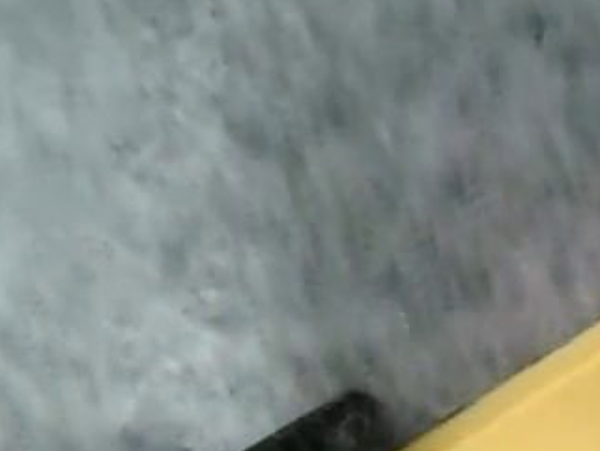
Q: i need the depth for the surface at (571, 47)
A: 97 mm
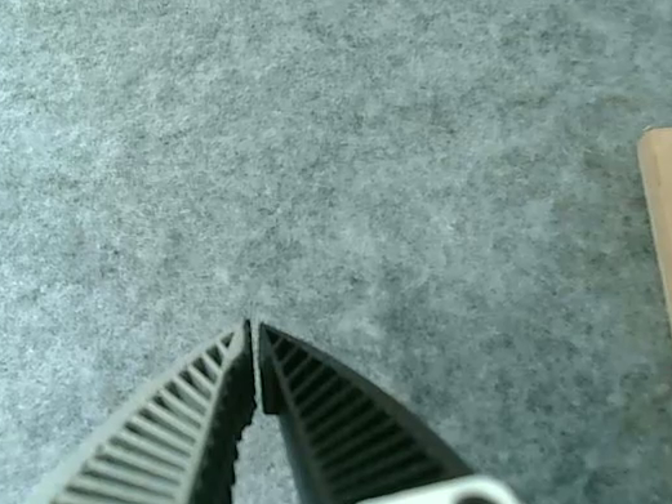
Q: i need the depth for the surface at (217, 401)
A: 100 mm
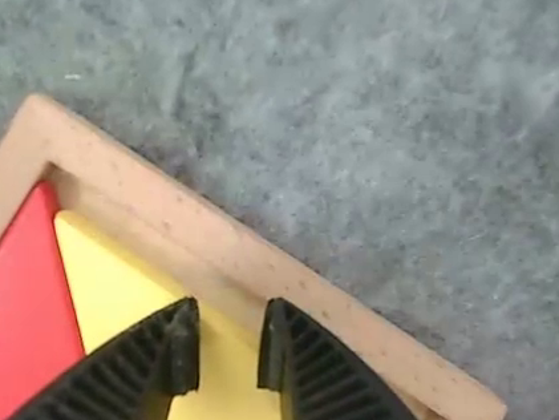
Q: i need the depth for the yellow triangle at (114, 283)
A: 120 mm
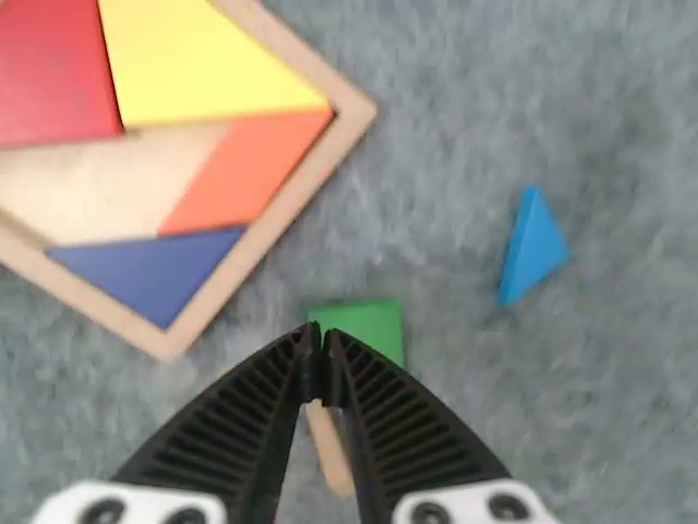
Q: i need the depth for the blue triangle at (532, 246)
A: 192 mm
